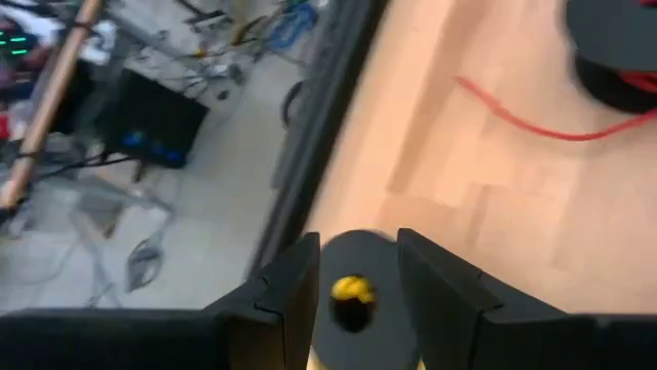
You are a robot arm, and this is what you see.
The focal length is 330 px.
Operator: Someone wants to drag the black round disc at (359, 253) to the spool at (612, 25). Do they drag it right or left in the picture?
Robot: Right
Operator: With respect to the picture, does the black round disc at (359, 253) head down or up to reach the spool at (612, 25)?
Robot: Up
